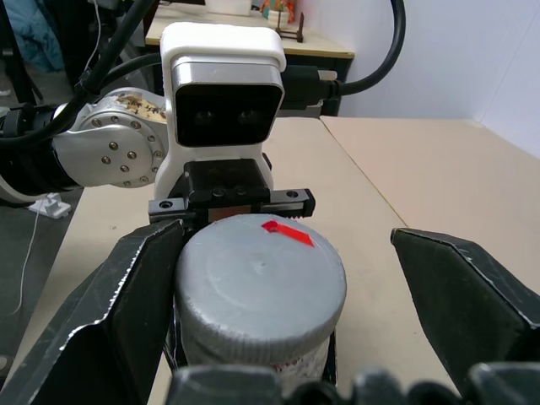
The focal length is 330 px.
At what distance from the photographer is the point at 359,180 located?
499 mm

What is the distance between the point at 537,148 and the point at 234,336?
0.805m

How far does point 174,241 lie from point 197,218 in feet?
0.174

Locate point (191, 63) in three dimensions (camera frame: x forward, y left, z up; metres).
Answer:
(0.116, 0.026, 0.049)

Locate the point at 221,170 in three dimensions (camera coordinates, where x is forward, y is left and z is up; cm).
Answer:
(15.5, 2.0, 1.4)

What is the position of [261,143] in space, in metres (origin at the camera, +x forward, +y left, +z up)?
(0.157, 0.002, 0.028)

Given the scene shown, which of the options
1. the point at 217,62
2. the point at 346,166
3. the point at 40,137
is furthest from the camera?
the point at 346,166

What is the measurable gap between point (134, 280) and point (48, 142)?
0.618 feet

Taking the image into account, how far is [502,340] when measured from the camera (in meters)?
0.061

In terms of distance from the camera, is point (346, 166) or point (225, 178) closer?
point (225, 178)

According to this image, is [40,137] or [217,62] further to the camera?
[40,137]

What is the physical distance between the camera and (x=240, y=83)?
118 mm

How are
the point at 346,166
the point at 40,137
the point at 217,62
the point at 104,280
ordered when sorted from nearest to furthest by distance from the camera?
the point at 104,280, the point at 217,62, the point at 40,137, the point at 346,166

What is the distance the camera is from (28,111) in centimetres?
20.8

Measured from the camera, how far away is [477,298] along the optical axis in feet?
0.219

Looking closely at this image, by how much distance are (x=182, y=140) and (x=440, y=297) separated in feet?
0.362

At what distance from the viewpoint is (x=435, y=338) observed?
0.081 meters

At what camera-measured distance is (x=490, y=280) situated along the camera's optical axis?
2.56 inches

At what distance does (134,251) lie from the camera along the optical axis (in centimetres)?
7.0

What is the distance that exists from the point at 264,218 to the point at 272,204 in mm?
44

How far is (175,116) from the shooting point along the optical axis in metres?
0.129

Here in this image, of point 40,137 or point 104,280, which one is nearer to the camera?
point 104,280
